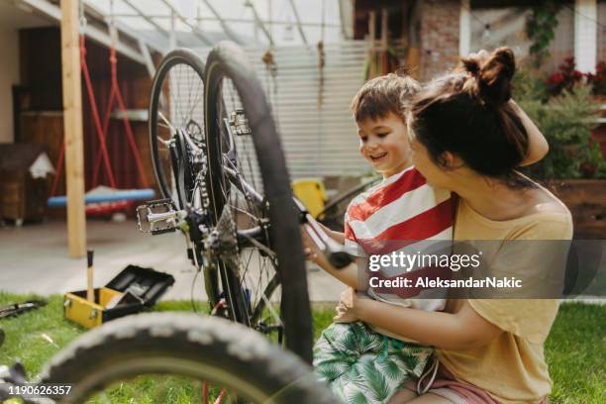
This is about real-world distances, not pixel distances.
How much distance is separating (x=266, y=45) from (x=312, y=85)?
2.73 ft

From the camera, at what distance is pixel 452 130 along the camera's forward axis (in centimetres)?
100

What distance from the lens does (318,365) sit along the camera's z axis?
123 centimetres

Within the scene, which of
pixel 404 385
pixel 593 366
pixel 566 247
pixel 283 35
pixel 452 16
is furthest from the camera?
pixel 283 35

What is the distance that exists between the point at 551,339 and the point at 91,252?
2.10 metres

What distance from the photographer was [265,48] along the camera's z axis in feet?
20.6

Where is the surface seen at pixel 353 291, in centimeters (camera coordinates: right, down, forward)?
(10, 19, 111)

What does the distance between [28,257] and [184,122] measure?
373cm

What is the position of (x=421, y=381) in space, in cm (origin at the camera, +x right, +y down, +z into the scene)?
(26, 40, 120)

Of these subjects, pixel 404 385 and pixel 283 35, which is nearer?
pixel 404 385

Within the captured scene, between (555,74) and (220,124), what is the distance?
4.94 m

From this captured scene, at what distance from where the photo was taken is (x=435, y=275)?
3.71 feet

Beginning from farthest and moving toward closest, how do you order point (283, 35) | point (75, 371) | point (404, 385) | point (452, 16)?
point (283, 35) > point (452, 16) > point (404, 385) > point (75, 371)

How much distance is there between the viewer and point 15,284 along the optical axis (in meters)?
3.61

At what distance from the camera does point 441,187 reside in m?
1.09

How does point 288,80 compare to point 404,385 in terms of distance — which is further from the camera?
point 288,80

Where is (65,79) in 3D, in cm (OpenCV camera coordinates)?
(-190, -98, 431)

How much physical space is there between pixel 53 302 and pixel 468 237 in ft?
8.69

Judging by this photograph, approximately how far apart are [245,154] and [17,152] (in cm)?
666

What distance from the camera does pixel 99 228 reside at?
7.02 metres

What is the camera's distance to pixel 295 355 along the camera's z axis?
0.67 meters

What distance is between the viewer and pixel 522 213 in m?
1.04

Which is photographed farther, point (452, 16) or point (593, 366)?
point (452, 16)
